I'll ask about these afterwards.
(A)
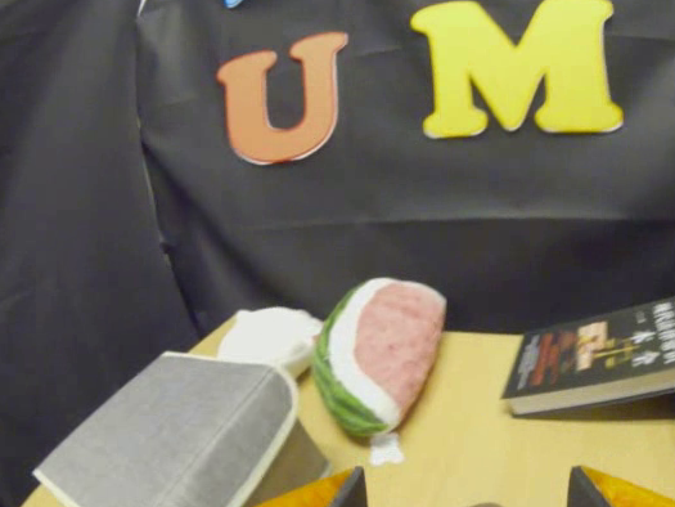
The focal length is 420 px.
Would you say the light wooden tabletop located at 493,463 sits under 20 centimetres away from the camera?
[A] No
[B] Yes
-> A
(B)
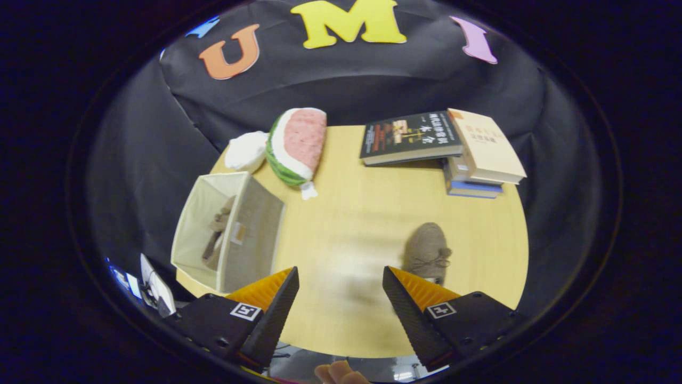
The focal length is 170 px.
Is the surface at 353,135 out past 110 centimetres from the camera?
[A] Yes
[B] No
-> B
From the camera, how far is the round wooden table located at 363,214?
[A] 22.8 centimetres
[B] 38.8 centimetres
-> B
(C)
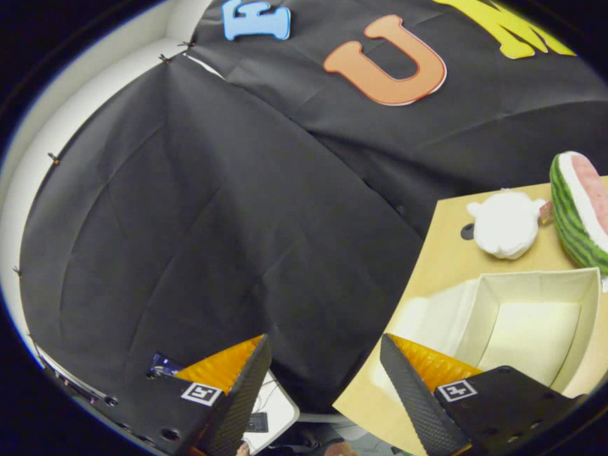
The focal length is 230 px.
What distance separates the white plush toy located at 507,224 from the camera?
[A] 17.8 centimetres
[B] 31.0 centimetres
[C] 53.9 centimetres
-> B
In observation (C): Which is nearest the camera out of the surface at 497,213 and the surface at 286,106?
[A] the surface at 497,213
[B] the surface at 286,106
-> A
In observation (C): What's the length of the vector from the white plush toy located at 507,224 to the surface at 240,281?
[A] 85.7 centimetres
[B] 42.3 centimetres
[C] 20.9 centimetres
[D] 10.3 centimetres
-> A
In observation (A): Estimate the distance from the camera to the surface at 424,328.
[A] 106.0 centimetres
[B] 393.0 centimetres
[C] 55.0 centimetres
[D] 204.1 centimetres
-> C
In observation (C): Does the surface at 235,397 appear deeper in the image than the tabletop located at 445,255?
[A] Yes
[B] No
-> B
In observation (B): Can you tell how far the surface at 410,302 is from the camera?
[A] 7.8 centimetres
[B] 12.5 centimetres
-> A
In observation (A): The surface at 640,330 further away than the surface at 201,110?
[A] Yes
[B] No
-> B
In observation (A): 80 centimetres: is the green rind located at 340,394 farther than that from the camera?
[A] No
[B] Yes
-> A
